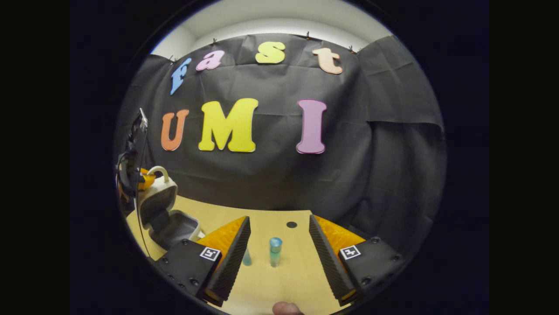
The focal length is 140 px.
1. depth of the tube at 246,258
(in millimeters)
367 mm
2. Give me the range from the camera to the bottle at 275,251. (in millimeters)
343 mm
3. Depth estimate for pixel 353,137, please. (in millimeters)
782 mm
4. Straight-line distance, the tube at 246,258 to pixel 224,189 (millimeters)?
524 mm
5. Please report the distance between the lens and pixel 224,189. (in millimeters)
808 mm
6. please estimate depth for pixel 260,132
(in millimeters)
734 mm
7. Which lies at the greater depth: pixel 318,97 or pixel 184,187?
pixel 184,187
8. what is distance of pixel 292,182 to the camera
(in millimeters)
797 mm
